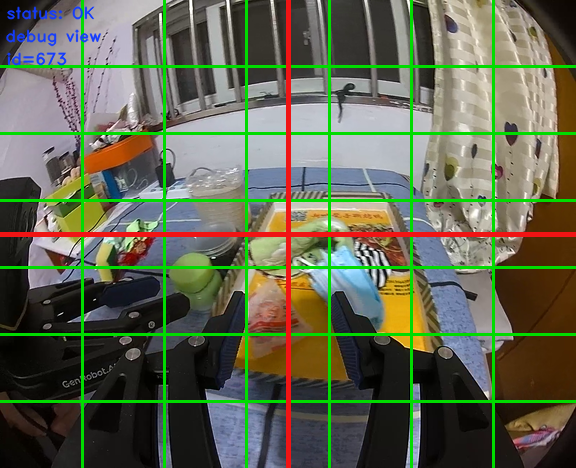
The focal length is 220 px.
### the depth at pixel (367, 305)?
Approx. 17 cm

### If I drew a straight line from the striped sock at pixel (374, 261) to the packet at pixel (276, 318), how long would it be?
Approx. 13 cm

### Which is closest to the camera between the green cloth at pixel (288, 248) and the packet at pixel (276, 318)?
The packet

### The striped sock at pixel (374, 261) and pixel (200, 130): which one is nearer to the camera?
The striped sock at pixel (374, 261)

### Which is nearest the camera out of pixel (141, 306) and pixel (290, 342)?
Pixel (141, 306)

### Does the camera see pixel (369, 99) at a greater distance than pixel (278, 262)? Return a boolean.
True

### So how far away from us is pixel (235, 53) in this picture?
Approx. 51 cm

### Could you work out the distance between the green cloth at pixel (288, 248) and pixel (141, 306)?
Approx. 16 cm

